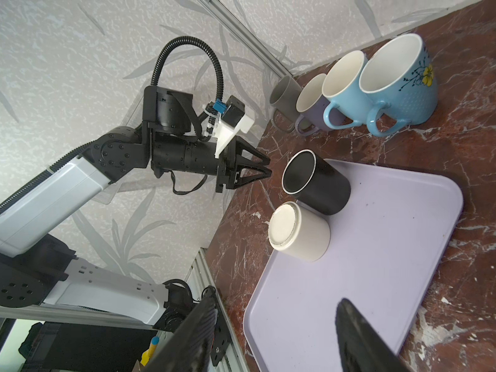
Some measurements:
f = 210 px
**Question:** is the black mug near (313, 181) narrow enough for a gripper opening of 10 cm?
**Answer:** Yes.

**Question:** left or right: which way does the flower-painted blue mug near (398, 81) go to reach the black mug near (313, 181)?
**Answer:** Left.

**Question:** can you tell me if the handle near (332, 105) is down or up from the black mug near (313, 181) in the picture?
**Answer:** Up.

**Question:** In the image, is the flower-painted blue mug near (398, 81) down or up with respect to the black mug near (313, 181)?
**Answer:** Up.

